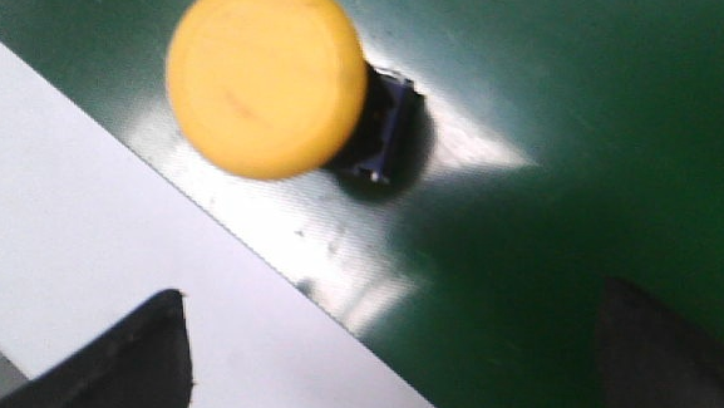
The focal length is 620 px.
The alignment correction needed for the yellow button in the gripper's own frame is 25 mm to the left and 48 mm up.
From the lens, the yellow button is about 108 mm away.
